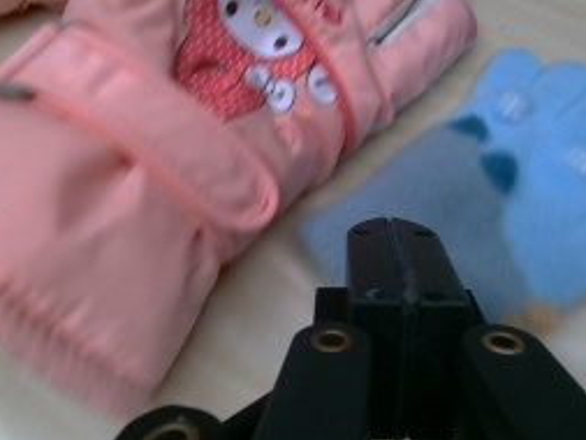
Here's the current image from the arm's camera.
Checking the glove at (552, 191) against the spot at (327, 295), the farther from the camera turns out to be the glove at (552, 191).
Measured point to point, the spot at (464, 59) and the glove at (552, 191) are 6 cm apart.
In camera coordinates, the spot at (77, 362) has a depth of 11 cm.
